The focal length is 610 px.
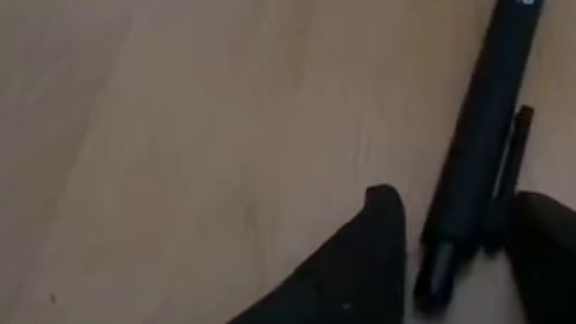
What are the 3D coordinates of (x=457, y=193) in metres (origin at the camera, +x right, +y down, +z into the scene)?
(0.025, 0.005, 0.087)

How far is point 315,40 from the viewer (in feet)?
0.36

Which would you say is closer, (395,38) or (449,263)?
(449,263)

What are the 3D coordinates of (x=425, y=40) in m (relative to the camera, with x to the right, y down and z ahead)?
(0.025, -0.022, 0.106)

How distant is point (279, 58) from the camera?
0.362ft

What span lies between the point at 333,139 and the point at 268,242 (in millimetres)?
20

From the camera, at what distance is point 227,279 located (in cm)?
9.6

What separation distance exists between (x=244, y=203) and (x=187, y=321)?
1.9 cm

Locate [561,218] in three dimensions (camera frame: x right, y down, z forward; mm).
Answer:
(41, 9, 87)

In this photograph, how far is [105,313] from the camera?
0.322 ft

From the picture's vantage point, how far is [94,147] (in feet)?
0.37

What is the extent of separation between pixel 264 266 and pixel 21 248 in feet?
0.13

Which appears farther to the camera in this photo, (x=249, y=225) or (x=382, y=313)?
(x=249, y=225)

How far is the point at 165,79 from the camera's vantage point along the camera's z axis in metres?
0.12

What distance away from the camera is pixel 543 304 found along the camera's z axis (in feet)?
0.28

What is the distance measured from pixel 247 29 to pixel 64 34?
39 millimetres

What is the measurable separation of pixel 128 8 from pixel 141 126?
0.03 metres

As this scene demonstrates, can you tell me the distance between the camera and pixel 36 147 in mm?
114

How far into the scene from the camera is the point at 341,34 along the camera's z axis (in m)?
0.11
